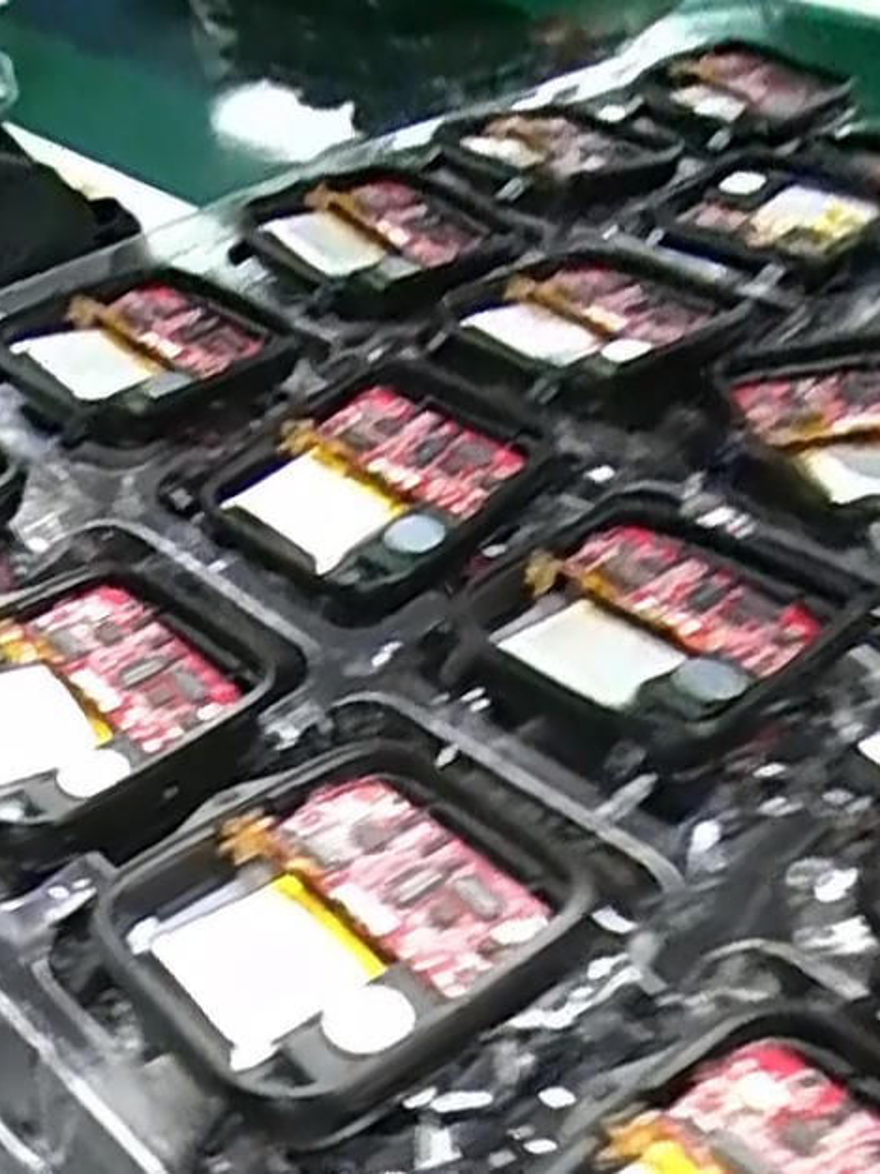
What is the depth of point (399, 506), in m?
0.193
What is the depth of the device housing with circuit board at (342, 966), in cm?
13.8
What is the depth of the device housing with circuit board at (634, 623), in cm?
16.9
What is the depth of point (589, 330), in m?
0.224
